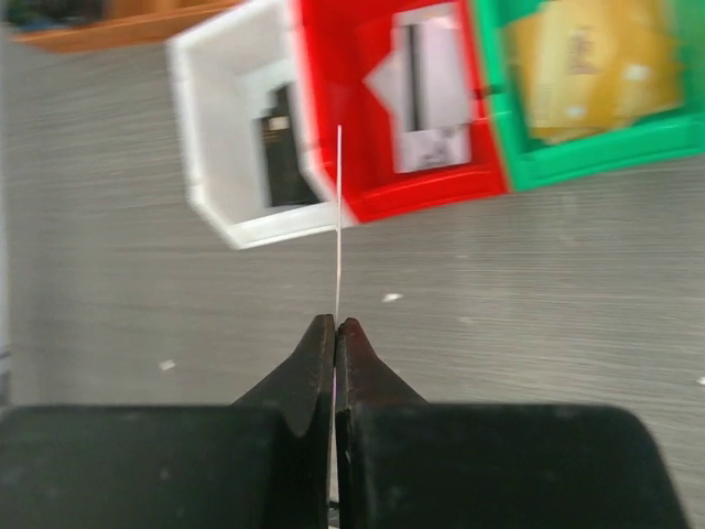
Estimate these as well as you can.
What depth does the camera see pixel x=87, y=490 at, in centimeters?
3.0 cm
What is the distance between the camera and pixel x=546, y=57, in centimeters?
33.0 cm
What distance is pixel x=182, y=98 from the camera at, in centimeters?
39.4 cm
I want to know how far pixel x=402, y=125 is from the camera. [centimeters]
38.4 cm
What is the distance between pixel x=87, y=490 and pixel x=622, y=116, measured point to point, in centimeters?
36.2 cm
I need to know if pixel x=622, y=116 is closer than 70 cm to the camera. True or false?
true
